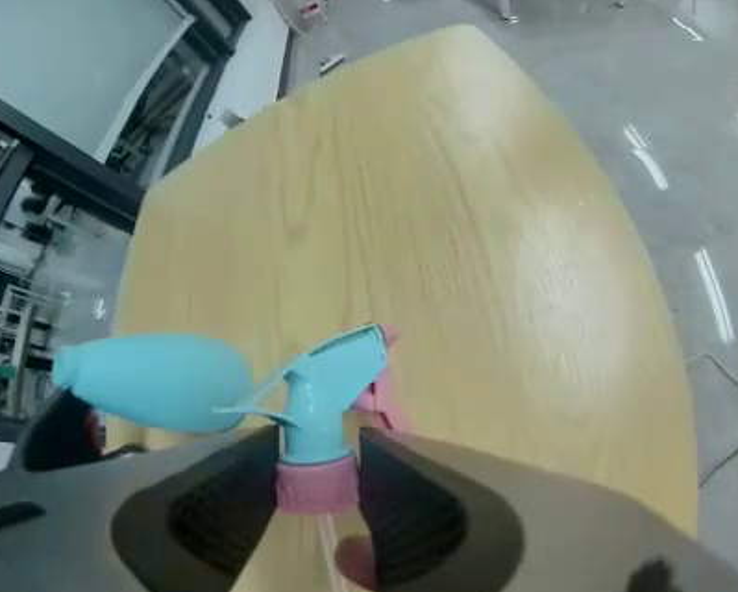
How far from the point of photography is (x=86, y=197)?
760 millimetres

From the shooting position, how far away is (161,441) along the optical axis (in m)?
0.22

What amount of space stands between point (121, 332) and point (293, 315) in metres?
0.31

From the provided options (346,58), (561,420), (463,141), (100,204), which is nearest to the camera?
(561,420)

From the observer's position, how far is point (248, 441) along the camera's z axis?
0.09 meters

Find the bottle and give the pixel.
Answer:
(156, 376)

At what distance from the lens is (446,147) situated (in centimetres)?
22.9

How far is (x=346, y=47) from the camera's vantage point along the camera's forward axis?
180.9 centimetres

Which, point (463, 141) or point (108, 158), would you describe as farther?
point (108, 158)

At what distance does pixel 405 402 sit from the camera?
0.17 meters

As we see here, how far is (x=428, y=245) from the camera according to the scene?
0.21m

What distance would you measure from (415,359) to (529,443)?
0.285 feet

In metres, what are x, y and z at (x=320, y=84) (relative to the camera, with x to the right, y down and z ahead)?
(-0.057, -0.296, 0.329)

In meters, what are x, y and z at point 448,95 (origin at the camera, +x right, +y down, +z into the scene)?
(0.087, -0.202, 0.249)

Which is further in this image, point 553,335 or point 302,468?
point 553,335

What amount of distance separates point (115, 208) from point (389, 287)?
1.34 metres

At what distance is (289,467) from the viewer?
0.317ft

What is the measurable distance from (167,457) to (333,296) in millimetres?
165
